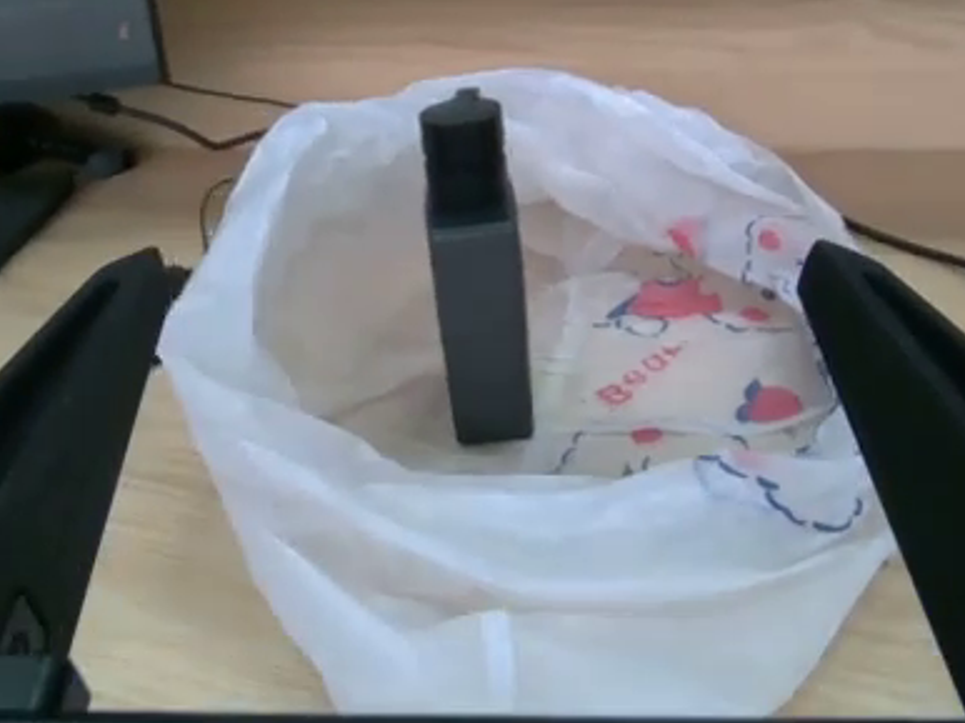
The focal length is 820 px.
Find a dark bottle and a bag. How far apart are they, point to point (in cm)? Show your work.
Dark bottle: at (478, 293), depth ≈ 31.2 cm
Bag: at (383, 581), depth ≈ 24.9 cm
Offset in the image plane ≈ 9.5 cm
Depth offset = 31.2 - 24.9 = 6.3 cm
Distance = √(offset in the image plane² + depth offset²) = √(9.5² + 6.3²) = 11.4 cm
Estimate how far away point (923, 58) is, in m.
0.52
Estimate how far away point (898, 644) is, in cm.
24.5
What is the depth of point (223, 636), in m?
0.28
